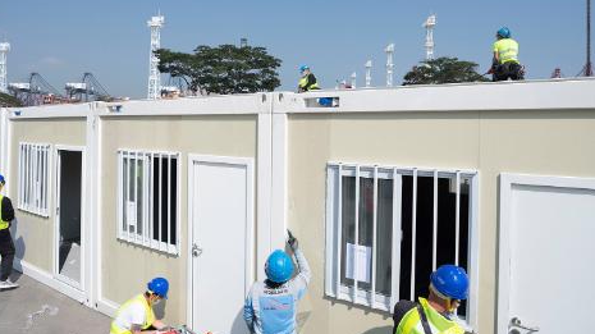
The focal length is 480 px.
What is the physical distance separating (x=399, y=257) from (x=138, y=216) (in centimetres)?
359

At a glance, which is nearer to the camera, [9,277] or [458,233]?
[458,233]

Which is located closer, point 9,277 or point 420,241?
point 420,241

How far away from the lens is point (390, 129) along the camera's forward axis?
3.81 m

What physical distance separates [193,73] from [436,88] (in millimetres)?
46594

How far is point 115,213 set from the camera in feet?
20.7

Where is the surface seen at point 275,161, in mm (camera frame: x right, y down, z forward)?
(-204, -49, 4499)

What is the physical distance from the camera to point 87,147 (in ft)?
21.9

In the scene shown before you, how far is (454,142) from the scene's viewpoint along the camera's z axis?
353 cm

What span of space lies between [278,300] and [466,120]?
1846 millimetres

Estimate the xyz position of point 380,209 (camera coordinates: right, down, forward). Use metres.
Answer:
(0.66, 0.34, 3.91)

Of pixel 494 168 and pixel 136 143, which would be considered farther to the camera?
pixel 136 143

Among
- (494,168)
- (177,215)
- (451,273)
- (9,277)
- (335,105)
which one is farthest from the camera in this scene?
(9,277)

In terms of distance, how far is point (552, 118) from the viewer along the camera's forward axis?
317 centimetres

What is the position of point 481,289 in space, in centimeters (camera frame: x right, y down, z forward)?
(127, 85, 343)

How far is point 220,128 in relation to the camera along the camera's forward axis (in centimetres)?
502

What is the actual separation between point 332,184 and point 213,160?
1482mm

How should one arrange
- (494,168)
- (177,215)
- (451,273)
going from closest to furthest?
(451,273)
(494,168)
(177,215)

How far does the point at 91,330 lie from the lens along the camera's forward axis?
5.91 m

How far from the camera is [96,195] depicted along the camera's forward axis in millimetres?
6526

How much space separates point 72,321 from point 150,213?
1.87m

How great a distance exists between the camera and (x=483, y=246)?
3422mm

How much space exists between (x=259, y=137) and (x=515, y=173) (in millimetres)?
2263
